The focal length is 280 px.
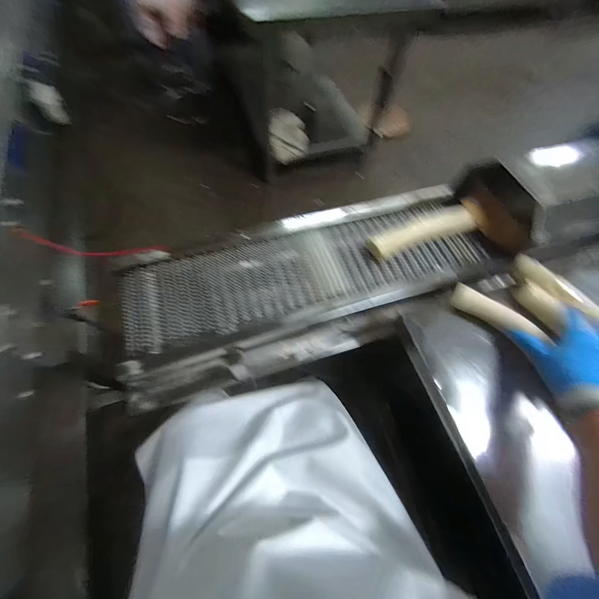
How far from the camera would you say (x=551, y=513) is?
1.219ft

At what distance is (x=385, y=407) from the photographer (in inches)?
27.77

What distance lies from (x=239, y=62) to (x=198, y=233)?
3.075 ft

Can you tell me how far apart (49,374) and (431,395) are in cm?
70.6

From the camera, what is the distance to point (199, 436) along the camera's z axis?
0.525 metres

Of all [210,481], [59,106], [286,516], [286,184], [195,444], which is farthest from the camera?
[286,184]

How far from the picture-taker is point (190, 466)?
47.5 cm

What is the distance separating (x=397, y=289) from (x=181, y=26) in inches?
75.58

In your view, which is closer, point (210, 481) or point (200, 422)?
point (210, 481)

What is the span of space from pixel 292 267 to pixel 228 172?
149.6 cm

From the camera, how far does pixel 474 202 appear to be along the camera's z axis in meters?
0.600

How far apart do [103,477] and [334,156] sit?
1.943m

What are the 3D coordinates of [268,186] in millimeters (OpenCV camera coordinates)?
(-200, -736, 1841)

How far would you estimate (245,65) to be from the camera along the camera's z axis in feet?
4.644

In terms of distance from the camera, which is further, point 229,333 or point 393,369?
point 393,369

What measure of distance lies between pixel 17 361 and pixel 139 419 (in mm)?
783

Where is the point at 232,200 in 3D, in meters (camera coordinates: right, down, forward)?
(-0.433, -0.641, 1.823)

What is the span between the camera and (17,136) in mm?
676

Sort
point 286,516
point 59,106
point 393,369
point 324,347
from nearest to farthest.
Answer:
1. point 286,516
2. point 324,347
3. point 393,369
4. point 59,106

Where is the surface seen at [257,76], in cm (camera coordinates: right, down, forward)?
(-21.9, -115.1, 145.5)

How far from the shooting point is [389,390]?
0.705 m

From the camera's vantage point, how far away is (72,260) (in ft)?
3.344

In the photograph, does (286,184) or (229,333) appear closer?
(229,333)
